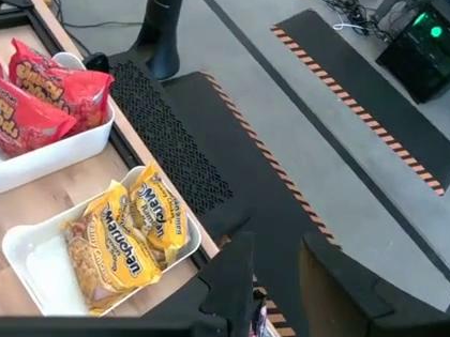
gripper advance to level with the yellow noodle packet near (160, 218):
0.300 m
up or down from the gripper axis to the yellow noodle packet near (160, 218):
down
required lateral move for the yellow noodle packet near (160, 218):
left
